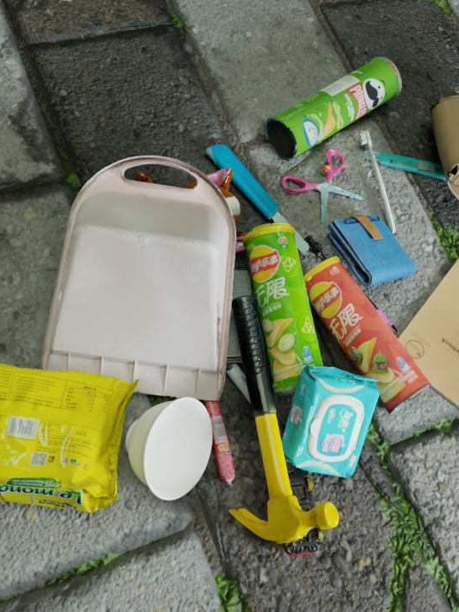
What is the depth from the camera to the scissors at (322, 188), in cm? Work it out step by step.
Edges: (282, 188), (341, 153)
Actual span parallel to the image plane ~ 10.2 cm
Apparent span = sqrt((341 - 282)**2 + (188 - 153)**2) = 69 px
Focal length ~ 780 px
Distance = focal length * actual span / apparent span = 780 * 10.2 / 69 = 115.3 cm
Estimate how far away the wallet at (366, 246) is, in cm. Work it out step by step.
Edges: (347, 218), (392, 281)
Actual span parallel to the image plane ~ 10.9 cm
Apparent span = sqrt((392 - 347)**2 + (281 - 218)**2) = 77 px
Distance = focal length * actual span / apparent span = 780 * 10.9 / 77 = 110.4 cm
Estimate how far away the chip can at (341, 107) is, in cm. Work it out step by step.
Edges: (270, 145), (399, 70)
Actual span parallel to the image plane ~ 23.0 cm
Apparent span = sqrt((399 - 270)**2 + (145 - 70)**2) = 149 px
Distance = focal length * actual span / apparent span = 780 * 23.0 / 149 = 120.4 cm
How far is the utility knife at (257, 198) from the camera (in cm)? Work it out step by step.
Edges: (212, 145), (308, 251)
Actual span parallel to the image plane ~ 20.6 cm
Apparent span = sqrt((308 - 212)**2 + (251 - 145)**2) = 143 px
Distance = focal length * actual span / apparent span = 780 * 20.6 / 143 = 112.4 cm
